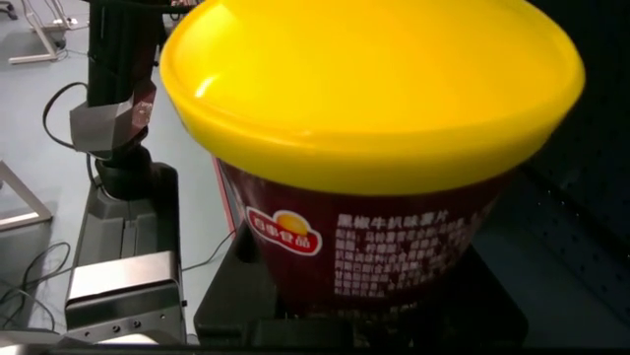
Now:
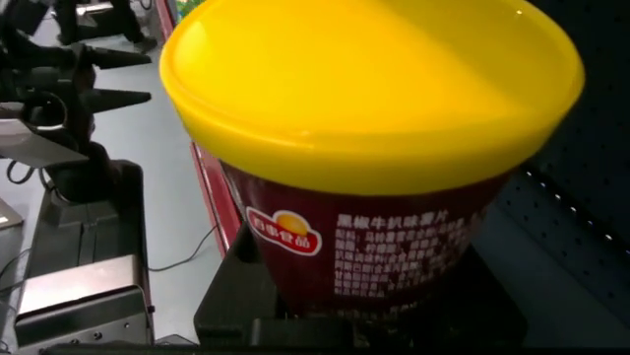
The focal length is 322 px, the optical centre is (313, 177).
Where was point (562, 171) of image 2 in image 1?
[582, 190]
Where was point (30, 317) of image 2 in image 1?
[77, 302]
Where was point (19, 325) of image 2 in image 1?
[68, 309]
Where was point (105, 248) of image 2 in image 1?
[145, 244]
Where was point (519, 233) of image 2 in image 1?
[538, 247]
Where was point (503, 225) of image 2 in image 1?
[523, 239]
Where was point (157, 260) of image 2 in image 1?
hidden
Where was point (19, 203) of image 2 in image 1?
[49, 200]
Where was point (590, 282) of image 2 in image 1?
[608, 297]
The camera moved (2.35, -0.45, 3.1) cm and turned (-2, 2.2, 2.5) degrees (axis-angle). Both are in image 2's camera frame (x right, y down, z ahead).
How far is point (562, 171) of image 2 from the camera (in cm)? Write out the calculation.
Match in image 1: (582, 190)
Lens distortion: small
Corrected for the turn = (582, 190) rotated by (2, -2.2, -2.5) degrees = (562, 167)
Shift in y = 167 - 171 = -4 px, too small to triangulate
Estimated depth ≈ 32.5 cm
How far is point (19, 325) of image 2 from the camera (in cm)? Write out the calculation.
Match in image 1: (68, 309)
Lens distortion: small
Corrected for the turn = (68, 309) rotated by (2, -2.2, -2.5) degrees = (58, 311)
Shift in x = 58 - 19 = 39 px
Pixels from centre = 58 - 313 = -255 px
Depth = (focal length · move right - pixels from centre · move ahead) / shift = (322 · 2.35 - (-255) · 3.1) / 39 = (756.7 - (-790.5)) / 39 = 1547.2 / 39 = 39.7 cm
